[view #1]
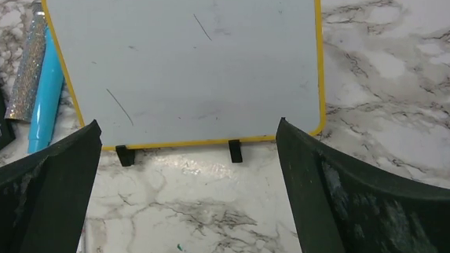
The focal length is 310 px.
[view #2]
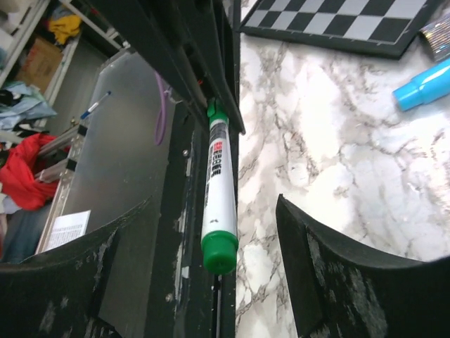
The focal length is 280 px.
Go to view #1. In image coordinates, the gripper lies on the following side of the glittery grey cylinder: right.
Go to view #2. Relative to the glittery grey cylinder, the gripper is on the left.
